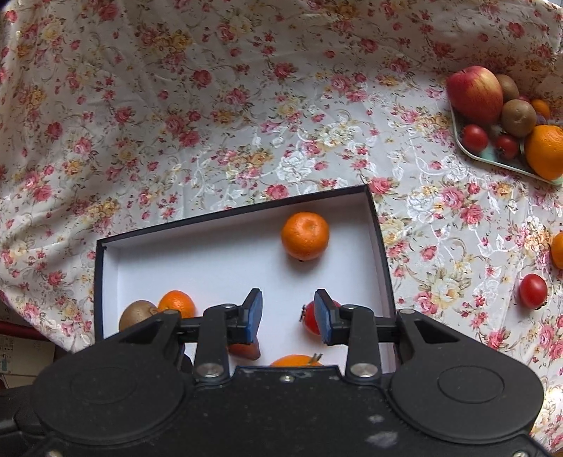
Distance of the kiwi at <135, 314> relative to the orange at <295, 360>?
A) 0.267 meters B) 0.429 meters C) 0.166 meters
C)
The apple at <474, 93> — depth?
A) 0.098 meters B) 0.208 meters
B)
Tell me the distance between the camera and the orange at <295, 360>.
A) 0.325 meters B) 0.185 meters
B)
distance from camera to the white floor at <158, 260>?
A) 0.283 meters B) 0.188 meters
A)
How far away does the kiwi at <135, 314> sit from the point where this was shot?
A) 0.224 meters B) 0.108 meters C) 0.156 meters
A)
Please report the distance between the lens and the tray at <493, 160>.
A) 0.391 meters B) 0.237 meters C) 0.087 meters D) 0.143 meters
B)
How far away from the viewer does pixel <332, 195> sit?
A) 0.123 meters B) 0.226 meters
B)
